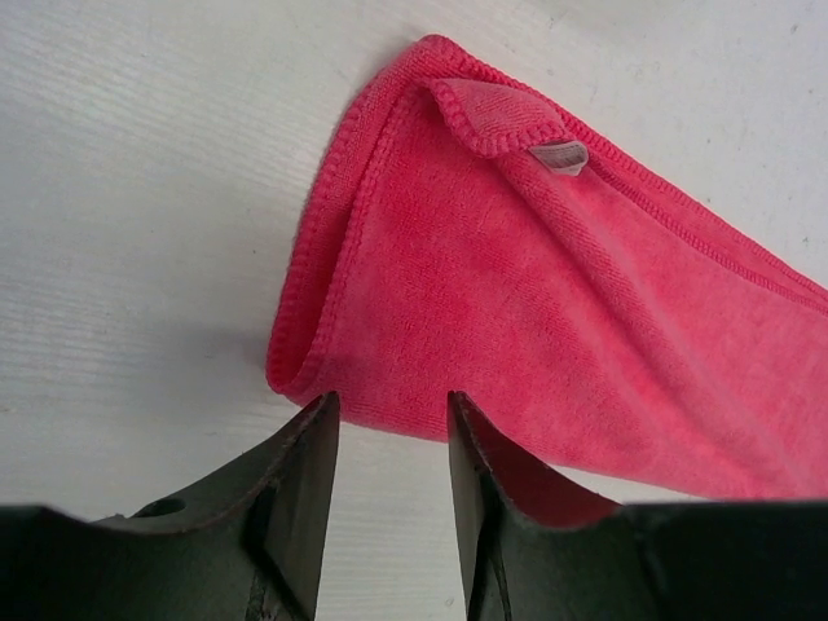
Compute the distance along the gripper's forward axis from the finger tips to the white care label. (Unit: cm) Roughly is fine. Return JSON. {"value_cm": 6}
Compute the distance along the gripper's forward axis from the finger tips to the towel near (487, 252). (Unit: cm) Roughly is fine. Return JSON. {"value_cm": 6}
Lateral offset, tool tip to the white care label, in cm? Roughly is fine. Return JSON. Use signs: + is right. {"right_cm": 5}
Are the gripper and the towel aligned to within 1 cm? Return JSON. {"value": false}
